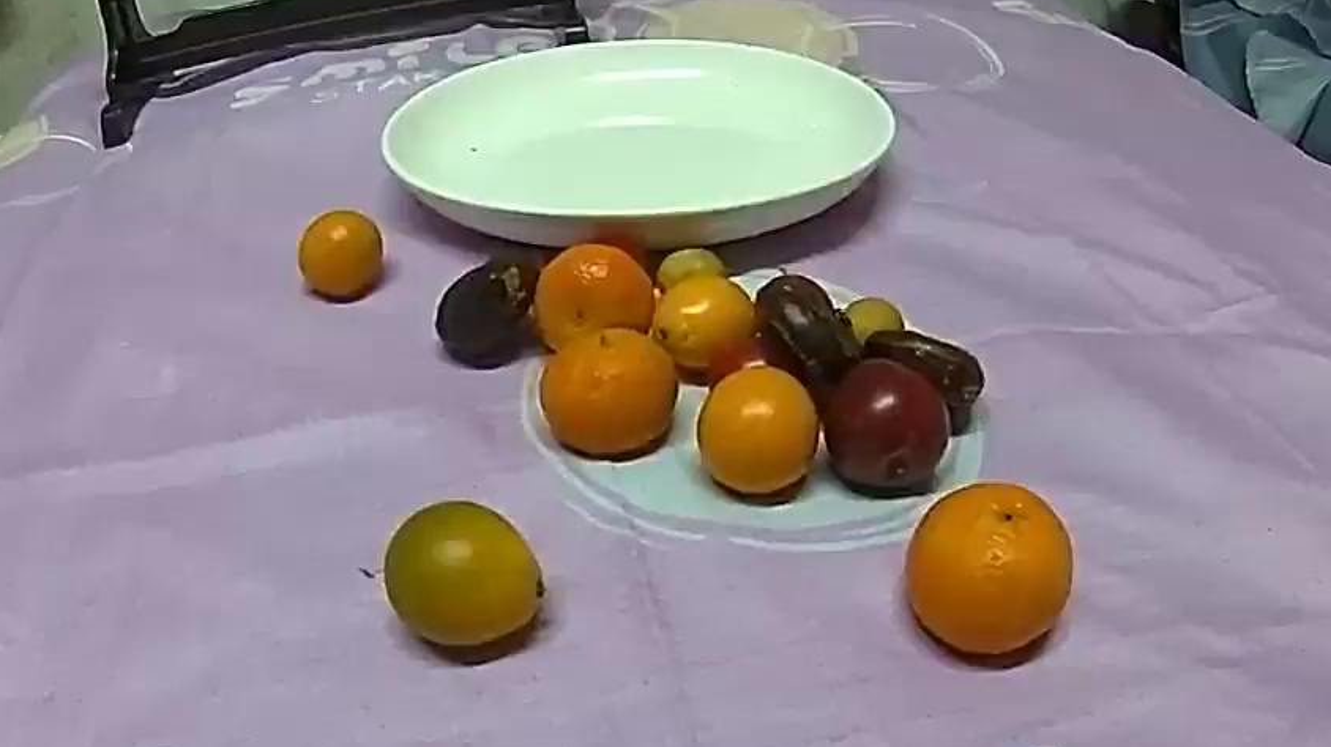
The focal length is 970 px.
If a loop walks image rows from top to bottom, which of the greenish-yellow citrus at (462, 574) or the small orange at (341, 256) does it hit last? Answer: the greenish-yellow citrus
If a portrait-mode effect kept the foreground crisp and blurred the background, which of the small orange at (341, 256) or the greenish-yellow citrus at (462, 574) would end up sharper? Answer: the greenish-yellow citrus
